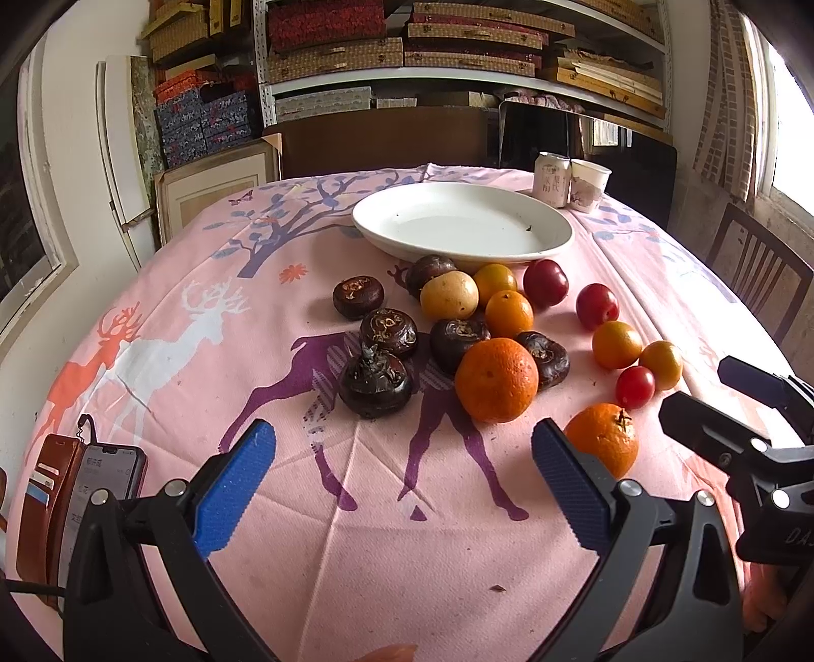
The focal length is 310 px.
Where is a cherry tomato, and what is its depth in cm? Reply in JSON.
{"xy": [635, 387], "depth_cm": 15.7}
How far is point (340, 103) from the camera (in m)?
0.975
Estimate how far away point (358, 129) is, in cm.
100.7
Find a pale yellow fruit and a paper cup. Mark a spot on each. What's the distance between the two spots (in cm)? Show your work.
Pale yellow fruit: pixel (449, 294), depth ≈ 21.1 cm
Paper cup: pixel (588, 185), depth ≈ 40.3 cm
Difference across the image ≈ 34.7 cm
Depth difference = 40.3 − 21.1 = 19.2 cm
Distance = √(difference across the image² + depth difference²) = √(34.7² + 19.2²) = 39.7 cm
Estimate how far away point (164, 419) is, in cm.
17.0
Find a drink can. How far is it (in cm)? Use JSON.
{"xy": [551, 180], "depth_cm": 42.1}
